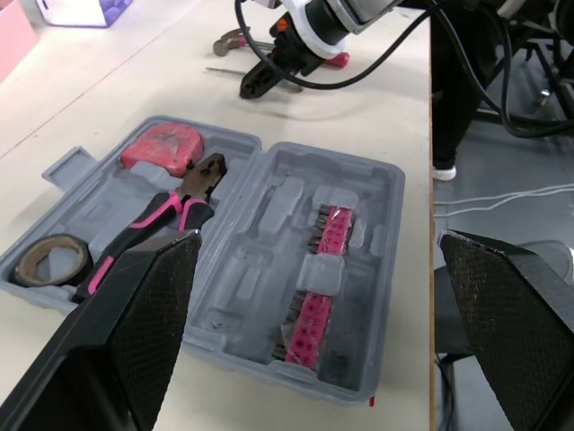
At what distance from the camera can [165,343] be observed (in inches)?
2.96

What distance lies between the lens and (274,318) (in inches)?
8.70

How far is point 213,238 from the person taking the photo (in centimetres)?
25.6

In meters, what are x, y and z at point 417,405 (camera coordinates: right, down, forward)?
(0.072, 0.105, 0.195)

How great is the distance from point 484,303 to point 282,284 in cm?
16.7

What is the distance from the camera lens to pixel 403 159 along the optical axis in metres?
0.342

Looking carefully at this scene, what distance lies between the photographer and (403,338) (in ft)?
0.718

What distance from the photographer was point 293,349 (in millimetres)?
199

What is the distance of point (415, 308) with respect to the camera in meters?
0.234

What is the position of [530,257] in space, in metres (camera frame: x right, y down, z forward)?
(0.051, 0.009, 0.073)

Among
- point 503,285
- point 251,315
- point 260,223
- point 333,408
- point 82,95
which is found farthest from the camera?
point 82,95

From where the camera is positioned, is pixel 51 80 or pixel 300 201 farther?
pixel 51 80

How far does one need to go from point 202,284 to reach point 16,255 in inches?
5.17

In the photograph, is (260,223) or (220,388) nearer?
(220,388)

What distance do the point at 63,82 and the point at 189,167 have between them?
0.248m

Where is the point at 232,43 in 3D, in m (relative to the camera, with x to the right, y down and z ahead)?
(-0.075, -0.236, 0.484)

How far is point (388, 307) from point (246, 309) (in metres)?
0.088

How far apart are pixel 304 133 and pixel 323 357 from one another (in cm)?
22.9

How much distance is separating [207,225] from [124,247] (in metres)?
0.059

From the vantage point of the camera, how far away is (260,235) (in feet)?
0.868

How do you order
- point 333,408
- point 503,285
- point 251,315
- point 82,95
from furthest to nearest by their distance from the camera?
point 82,95, point 251,315, point 333,408, point 503,285

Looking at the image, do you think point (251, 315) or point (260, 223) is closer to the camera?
point (251, 315)

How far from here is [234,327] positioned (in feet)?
0.713
